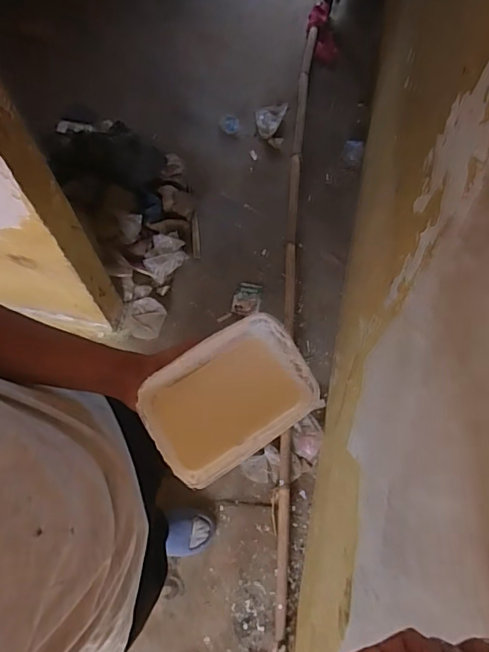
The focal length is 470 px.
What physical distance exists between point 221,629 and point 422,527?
0.96 metres

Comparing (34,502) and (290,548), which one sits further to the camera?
(290,548)

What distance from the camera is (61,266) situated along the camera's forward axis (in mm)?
1156

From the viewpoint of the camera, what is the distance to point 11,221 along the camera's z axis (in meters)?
1.00

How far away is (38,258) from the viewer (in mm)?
1147

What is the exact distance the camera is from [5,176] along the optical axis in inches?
33.54

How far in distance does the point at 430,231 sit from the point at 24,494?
63.7cm

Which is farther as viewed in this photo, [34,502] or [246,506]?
[246,506]

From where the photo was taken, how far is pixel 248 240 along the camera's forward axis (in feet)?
5.56

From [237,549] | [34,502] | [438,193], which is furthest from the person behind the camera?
[237,549]

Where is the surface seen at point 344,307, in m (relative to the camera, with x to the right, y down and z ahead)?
(0.350, -0.065, 1.649)

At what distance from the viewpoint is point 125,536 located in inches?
18.02

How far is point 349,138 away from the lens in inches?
72.21

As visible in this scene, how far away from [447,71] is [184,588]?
145.8cm

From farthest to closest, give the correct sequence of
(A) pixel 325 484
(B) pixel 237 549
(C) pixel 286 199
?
(C) pixel 286 199, (B) pixel 237 549, (A) pixel 325 484

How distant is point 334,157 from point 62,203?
1155 mm

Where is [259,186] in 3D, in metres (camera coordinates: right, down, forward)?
(0.057, -0.519, 1.755)

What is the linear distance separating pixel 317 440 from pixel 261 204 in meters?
0.87

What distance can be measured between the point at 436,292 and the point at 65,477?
19.82 inches

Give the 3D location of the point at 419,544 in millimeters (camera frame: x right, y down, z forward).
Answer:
(194, 242, 524)

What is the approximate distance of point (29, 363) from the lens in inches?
17.80

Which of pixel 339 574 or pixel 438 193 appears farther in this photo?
pixel 339 574

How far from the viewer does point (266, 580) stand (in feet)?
4.26
